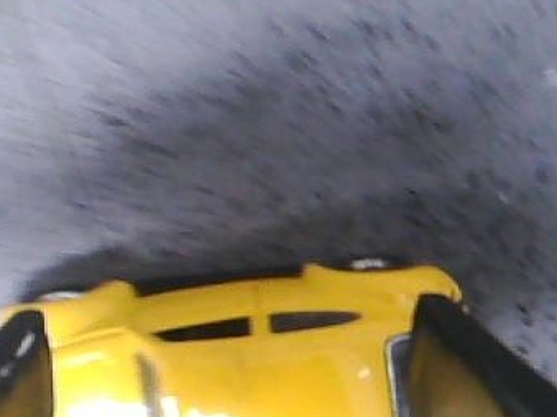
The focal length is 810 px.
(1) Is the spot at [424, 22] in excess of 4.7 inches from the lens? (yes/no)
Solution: Yes.
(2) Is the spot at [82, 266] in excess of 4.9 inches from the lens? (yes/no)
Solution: Yes.
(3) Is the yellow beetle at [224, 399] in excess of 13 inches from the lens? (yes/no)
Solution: No.
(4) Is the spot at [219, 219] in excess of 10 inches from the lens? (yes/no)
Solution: No.
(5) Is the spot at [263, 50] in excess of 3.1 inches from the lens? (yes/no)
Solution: Yes.
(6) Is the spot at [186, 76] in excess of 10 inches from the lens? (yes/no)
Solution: No.
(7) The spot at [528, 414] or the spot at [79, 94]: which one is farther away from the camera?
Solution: spot at [79, 94]
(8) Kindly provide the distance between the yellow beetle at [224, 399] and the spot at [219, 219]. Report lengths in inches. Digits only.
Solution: 2.0
